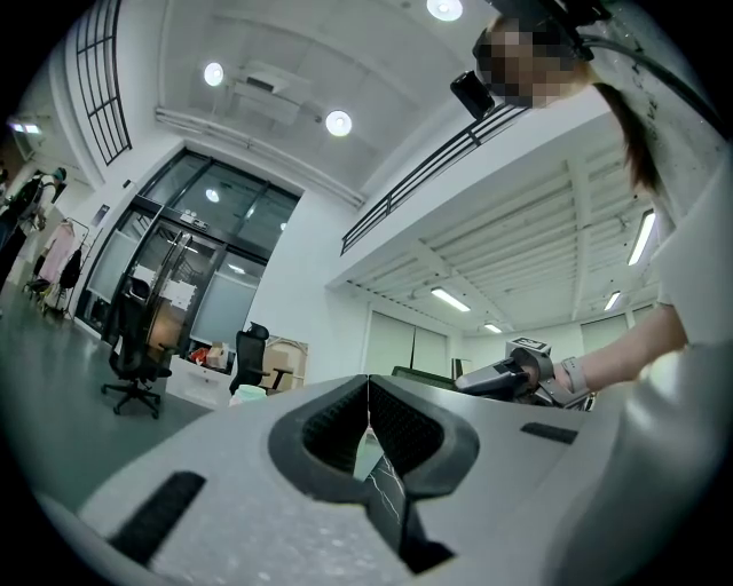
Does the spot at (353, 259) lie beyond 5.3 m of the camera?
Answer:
no
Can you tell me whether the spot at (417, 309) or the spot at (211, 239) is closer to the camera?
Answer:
the spot at (211, 239)
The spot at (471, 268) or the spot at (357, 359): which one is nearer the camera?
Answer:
the spot at (471, 268)
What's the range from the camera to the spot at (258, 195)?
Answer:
3.25 m
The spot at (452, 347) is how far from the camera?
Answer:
5.30 m
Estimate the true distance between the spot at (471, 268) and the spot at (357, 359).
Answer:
2.73 m
